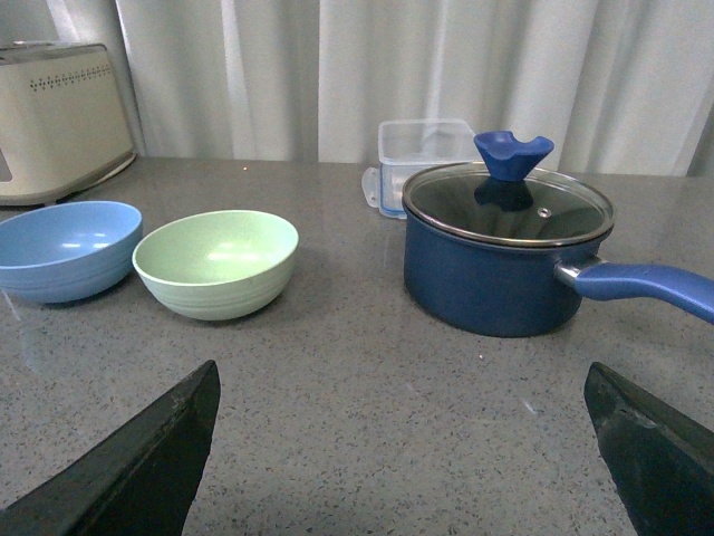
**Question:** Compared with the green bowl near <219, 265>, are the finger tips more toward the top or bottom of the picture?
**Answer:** Bottom.

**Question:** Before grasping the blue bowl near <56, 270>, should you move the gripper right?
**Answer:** No.

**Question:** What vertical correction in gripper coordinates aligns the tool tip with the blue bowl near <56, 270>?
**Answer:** 0.102 m down.

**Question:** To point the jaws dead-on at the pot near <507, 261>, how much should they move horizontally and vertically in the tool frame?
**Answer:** 0.095 m right, 0.077 m down.

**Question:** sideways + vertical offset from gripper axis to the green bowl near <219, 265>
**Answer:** 0.141 m left, 0.135 m down.

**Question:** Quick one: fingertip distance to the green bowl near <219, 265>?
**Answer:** 0.353 m.

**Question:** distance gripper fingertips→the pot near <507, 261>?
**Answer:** 0.231 m.

